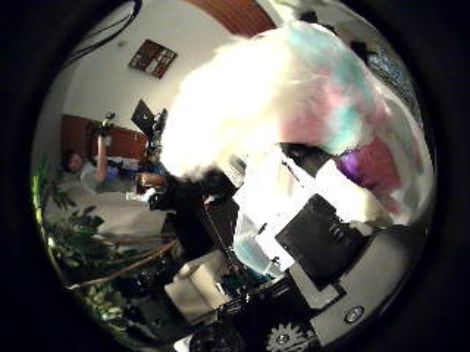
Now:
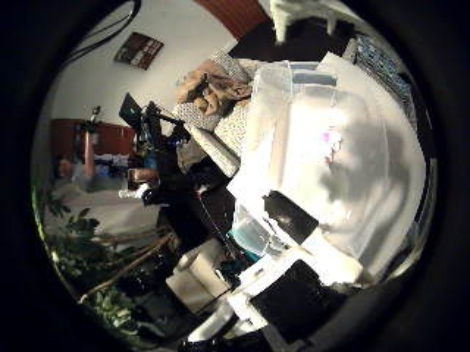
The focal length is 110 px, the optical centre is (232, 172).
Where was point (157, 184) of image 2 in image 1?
[164, 189]
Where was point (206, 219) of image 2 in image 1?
[211, 230]
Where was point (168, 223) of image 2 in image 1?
[173, 231]
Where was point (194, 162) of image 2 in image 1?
[204, 171]
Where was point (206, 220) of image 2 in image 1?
[211, 232]
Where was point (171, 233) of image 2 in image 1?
[175, 241]
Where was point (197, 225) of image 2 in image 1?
[202, 235]
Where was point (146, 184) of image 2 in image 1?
[153, 188]
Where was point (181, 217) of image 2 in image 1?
[186, 226]
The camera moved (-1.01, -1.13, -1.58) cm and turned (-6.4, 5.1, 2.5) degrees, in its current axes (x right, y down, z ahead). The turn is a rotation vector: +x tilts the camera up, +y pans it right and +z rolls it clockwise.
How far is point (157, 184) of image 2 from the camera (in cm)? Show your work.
In image 1: (164, 189)
Lens distortion: too large to triangulate
Depth ~ 62.7 cm
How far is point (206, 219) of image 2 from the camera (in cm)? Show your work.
In image 1: (211, 230)
Lens distortion: small
Without the rotation = (211, 230) rotated by (6.4, -5.1, -2.5) degrees = (204, 217)
Parallax in x = 204 - 206 = -2 px, too small to triangulate
Depth ~ 148.1 cm
